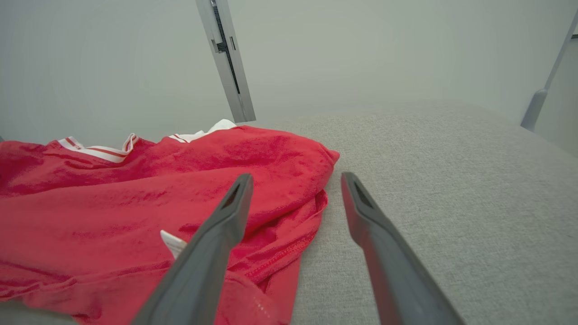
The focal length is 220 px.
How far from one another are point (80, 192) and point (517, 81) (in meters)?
1.037

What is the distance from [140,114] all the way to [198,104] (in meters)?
0.213

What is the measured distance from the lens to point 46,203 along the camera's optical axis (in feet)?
0.684

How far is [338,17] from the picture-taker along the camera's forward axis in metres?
0.576

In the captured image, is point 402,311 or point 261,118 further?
point 261,118

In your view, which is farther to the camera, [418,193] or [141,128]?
[141,128]

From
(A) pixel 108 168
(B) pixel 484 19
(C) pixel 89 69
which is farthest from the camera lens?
(C) pixel 89 69

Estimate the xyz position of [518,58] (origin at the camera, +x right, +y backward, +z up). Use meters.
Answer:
(0.661, -0.610, 0.301)

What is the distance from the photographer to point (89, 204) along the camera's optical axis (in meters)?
0.217

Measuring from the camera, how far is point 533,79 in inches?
25.19

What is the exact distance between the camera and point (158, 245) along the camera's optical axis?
18.7 cm

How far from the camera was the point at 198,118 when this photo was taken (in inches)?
29.58

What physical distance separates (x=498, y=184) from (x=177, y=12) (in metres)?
0.751

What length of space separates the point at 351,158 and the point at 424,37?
0.540m

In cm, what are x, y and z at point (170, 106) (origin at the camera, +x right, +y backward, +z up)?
(-39.0, -72.9, 18.4)

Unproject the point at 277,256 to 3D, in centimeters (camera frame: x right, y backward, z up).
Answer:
(-0.9, -17.3, -7.3)

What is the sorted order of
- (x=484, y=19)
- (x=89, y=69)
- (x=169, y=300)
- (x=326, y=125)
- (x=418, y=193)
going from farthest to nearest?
(x=89, y=69), (x=484, y=19), (x=326, y=125), (x=418, y=193), (x=169, y=300)

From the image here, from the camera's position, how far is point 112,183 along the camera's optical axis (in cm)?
23.8

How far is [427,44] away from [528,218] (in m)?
0.589

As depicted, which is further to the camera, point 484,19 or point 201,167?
point 484,19

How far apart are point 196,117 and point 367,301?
0.741m

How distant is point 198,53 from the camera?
0.638m

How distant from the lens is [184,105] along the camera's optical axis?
0.726 meters
